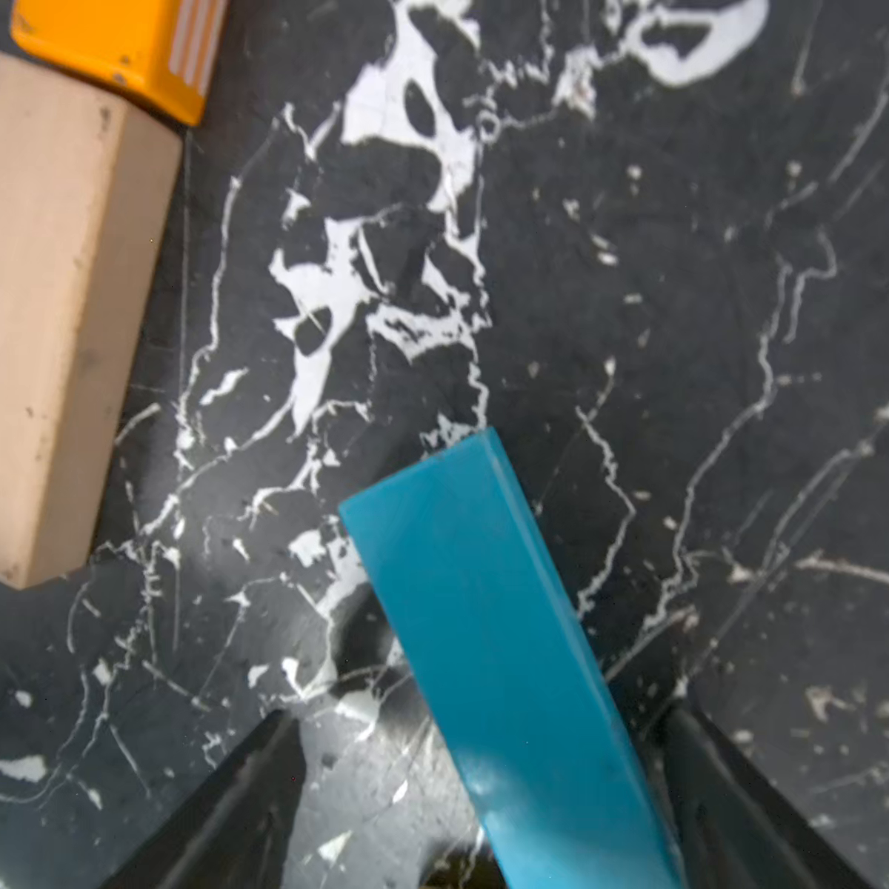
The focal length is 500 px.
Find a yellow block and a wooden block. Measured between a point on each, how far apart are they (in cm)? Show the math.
Yellow block: pixel (141, 44), depth ≈ 8.4 cm
Wooden block: pixel (72, 161), depth ≈ 8.7 cm
Gap across the image ≈ 2.2 cm
Depth gap = 8.7 - 8.4 = 0.3 cm
Straight-line distance = √(gap across the image² + depth gap²) = √(2.2² + 0.3²) = 2.2 cm
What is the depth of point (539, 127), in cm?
8.9
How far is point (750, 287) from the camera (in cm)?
8.7
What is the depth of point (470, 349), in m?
0.095
